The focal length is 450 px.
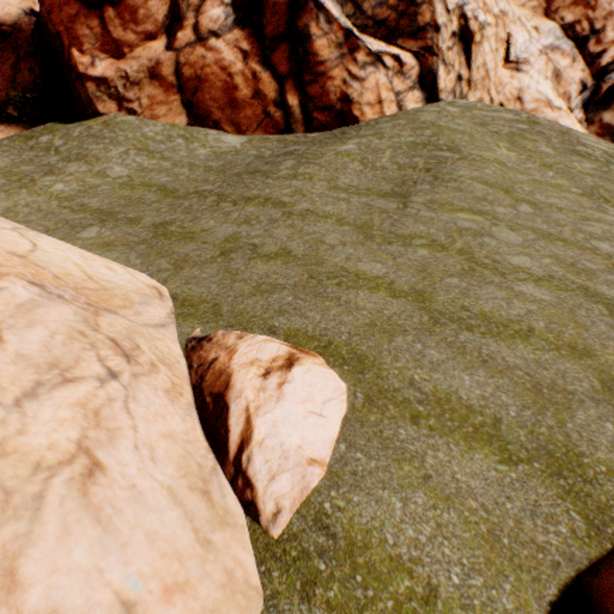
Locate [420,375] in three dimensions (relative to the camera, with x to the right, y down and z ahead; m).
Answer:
(1.93, 1.14, 8.19)

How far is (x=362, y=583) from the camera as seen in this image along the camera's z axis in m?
5.09

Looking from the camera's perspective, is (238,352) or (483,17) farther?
(483,17)

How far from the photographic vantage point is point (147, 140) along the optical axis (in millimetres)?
23663

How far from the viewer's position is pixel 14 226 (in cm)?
982

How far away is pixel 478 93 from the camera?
32451 millimetres

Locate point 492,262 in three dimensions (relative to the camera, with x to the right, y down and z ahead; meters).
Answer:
(4.88, -1.24, 12.45)

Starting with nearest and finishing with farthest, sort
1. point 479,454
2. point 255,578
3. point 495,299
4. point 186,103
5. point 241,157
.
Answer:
1. point 255,578
2. point 479,454
3. point 495,299
4. point 241,157
5. point 186,103

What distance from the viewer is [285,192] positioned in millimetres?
16714

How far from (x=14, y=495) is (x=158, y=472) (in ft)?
5.11

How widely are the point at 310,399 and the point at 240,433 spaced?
1278 millimetres

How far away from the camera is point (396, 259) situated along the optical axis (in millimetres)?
12279

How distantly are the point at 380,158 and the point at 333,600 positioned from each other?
18.4 m

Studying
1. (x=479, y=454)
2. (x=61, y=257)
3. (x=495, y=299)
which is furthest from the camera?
(x=495, y=299)

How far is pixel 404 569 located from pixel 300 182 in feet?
48.2

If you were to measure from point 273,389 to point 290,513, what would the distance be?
189 cm

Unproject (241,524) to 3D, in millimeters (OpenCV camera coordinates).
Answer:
(-812, 2573, 5625)

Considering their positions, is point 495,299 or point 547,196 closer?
point 495,299

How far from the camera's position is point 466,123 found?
25.0m

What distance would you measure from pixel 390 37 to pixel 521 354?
25709mm

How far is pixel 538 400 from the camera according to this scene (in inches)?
312

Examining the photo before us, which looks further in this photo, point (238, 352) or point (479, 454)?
point (238, 352)

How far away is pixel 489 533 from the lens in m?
5.91
